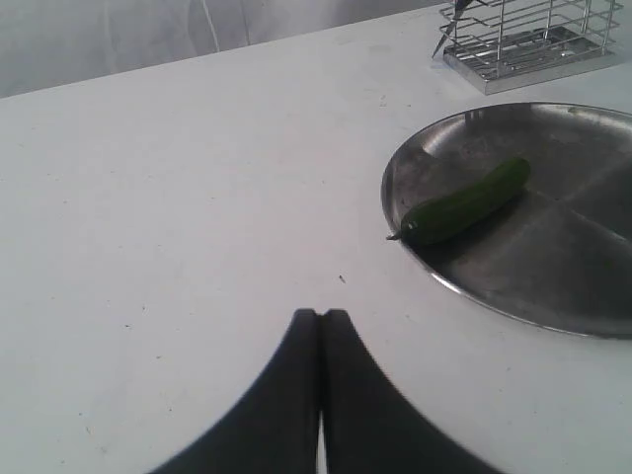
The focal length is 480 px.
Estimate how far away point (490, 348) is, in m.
0.26
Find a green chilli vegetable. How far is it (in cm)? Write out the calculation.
Location: (464, 203)
Edges: (453, 191), (471, 227)
Apparent size = sqrt((471 - 453)^2 + (227 - 191)^2) = 40 px
Real size ≈ 2.7 cm
Depth = focal length * real size / apparent size = 480 * 2.7 / 40 = 32.4 cm
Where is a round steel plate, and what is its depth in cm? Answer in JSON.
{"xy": [554, 266], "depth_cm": 30.8}
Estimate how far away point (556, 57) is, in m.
0.56
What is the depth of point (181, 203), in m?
0.40
